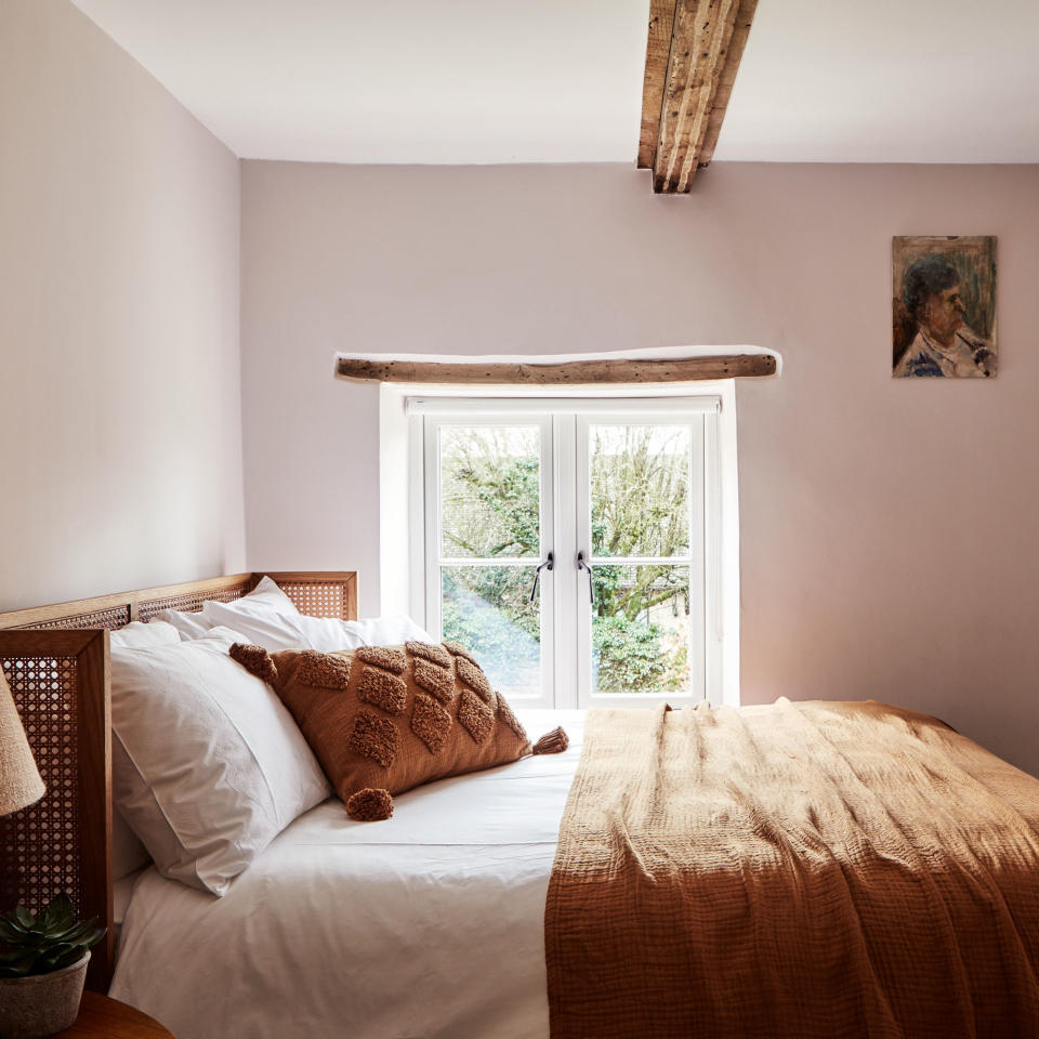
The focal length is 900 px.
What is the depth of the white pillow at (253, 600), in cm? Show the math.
Edges: (165, 622), (286, 594)
Actual size ≈ 33.3 cm
Size in the image = √((286 − 165)² + (622 − 594)²) = 124 px
Distance from the camera = focal length × actual size / size in the image = 900 × 33.3 / 124 = 241.7 cm
